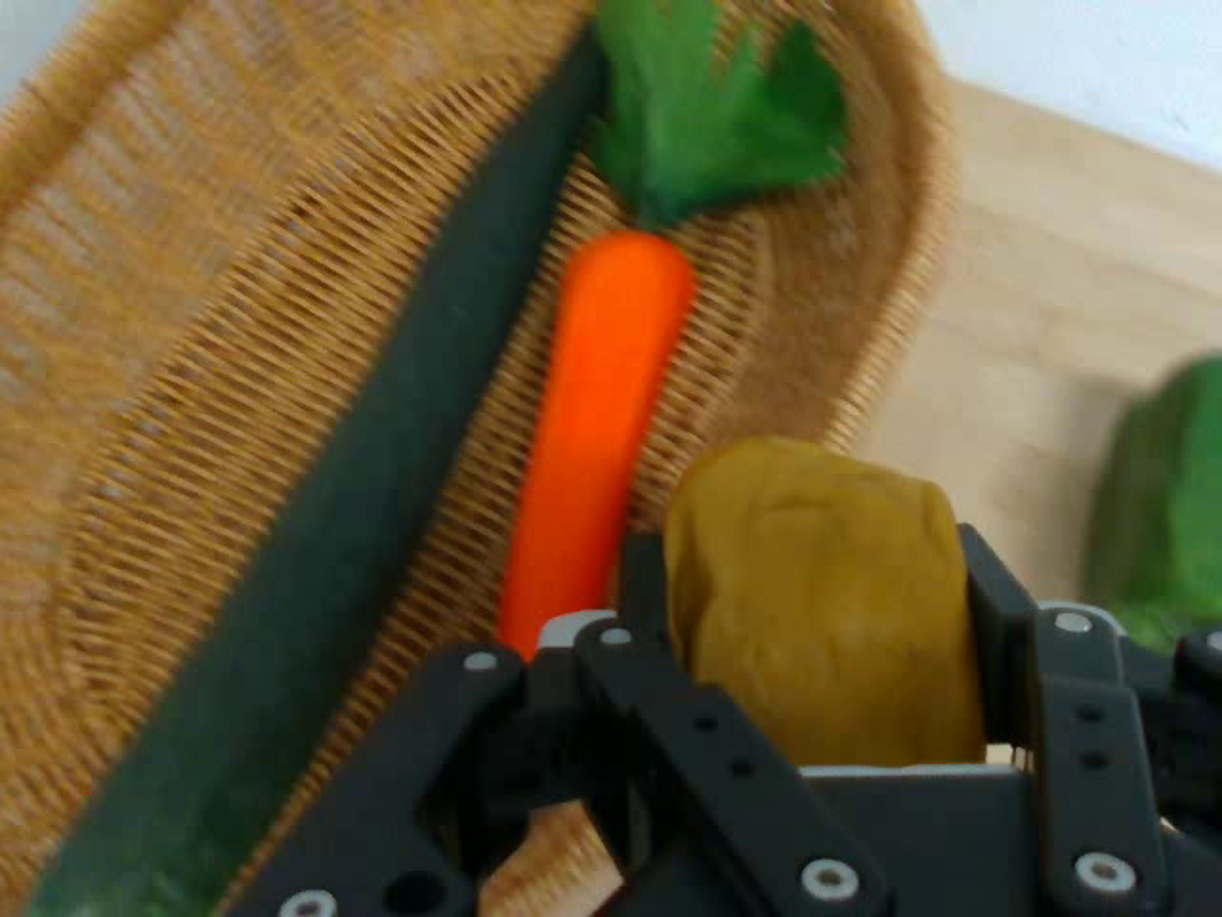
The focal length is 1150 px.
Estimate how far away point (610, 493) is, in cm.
32.0
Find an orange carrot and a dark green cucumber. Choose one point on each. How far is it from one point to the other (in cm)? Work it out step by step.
Orange carrot: at (631, 285), depth ≈ 34.4 cm
Dark green cucumber: at (176, 820), depth ≈ 25.0 cm
Difference across the image ≈ 16.3 cm
Depth difference = 34.4 − 25.0 = 9.4 cm
Total distance = √(difference across the image² + depth difference²) = √(16.3² + 9.4²) = 18.8 cm
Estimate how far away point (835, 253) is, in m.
0.36
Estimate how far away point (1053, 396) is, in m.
0.35
